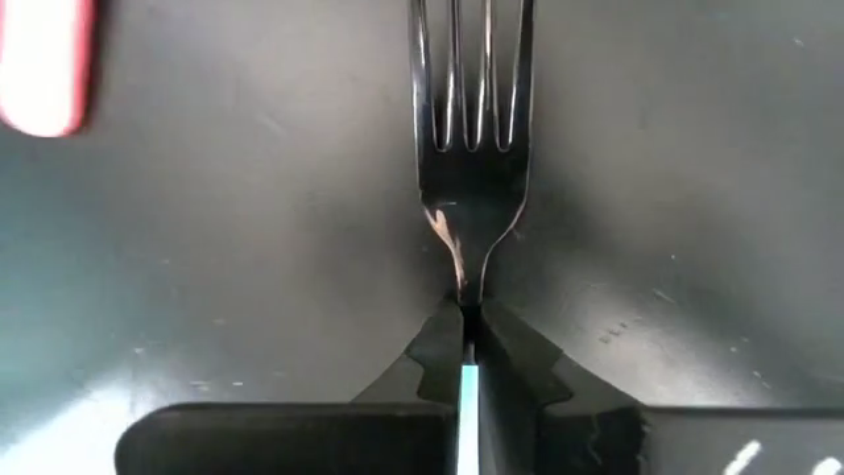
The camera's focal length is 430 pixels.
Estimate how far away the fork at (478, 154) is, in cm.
10.0
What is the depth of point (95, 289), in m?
0.134
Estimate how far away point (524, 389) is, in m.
0.064
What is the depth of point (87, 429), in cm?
14.8
